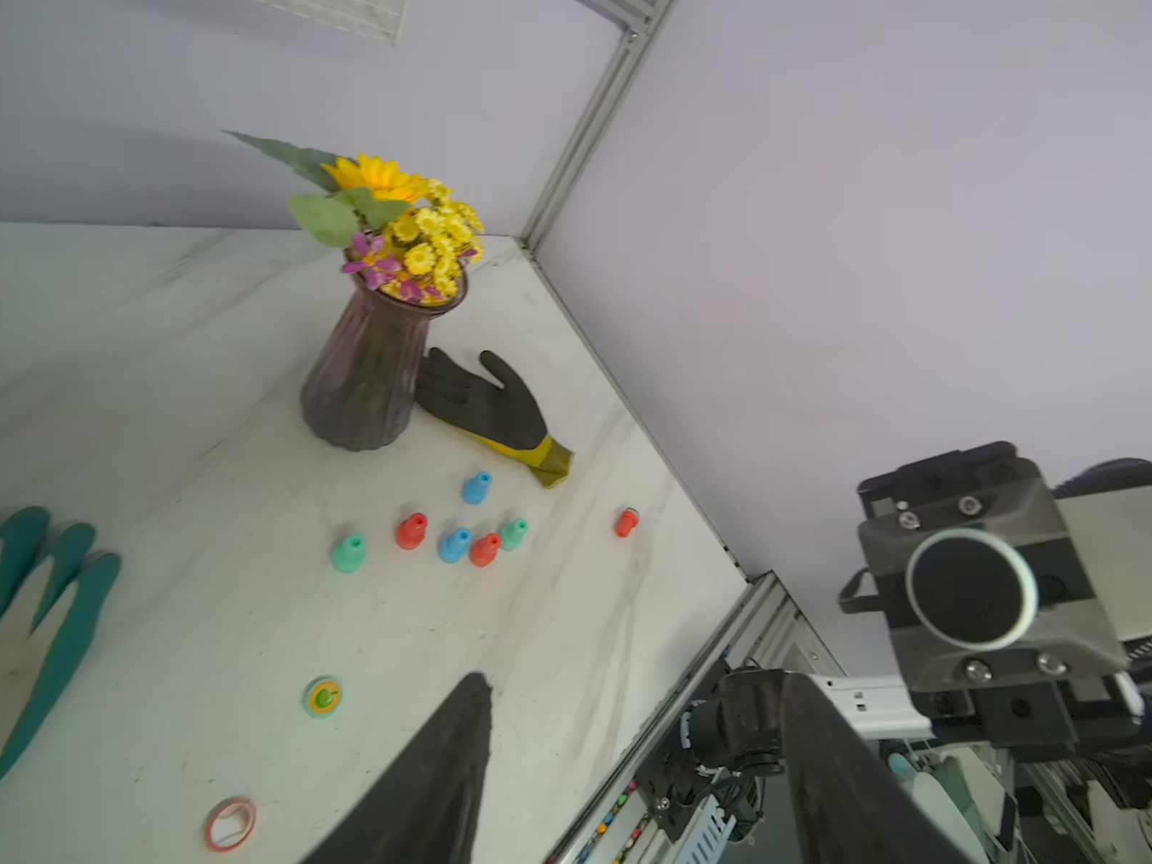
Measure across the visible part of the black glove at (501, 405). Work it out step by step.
True size ≈ 10.0 cm
Opposite edges: (479, 440), (519, 378)
Size in pixels = √((519 - 479)² + (440 - 378)²) = 74 px
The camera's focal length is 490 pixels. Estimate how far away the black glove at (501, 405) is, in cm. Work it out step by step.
Distance from the camera = focal length × true size / size in pixels = 490 × 10.0 / 74 = 66.2 cm
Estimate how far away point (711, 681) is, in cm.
63.1
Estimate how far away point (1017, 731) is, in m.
0.178
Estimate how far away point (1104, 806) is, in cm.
97.7
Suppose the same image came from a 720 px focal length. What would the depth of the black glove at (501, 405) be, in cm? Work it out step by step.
Distance from the camera = focal length × true size / size in pixels = 720 × 10.0 / 74 = 97.3 cm
